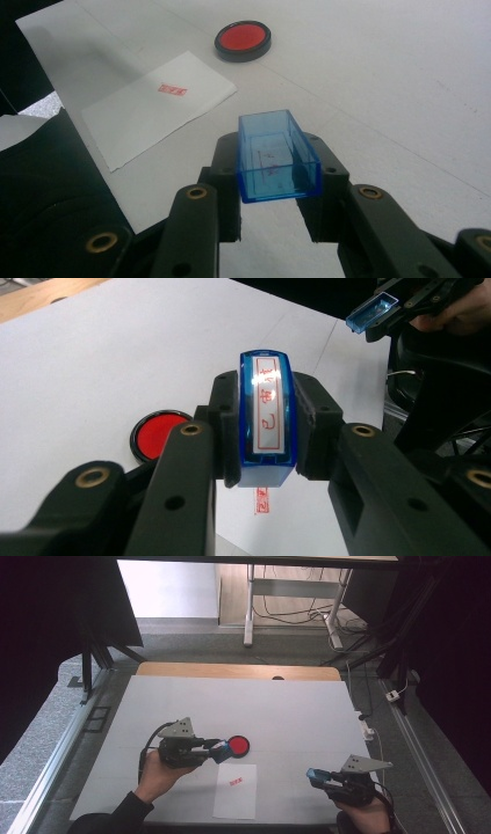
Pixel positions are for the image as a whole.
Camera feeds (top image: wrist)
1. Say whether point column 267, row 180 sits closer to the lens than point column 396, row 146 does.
Yes
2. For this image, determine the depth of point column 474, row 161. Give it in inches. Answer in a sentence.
The distance between the lens and point column 474, row 161 is 7.3 inches.
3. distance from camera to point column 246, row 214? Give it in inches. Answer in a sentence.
The camera's distance to point column 246, row 214 comes out to 7.4 inches.
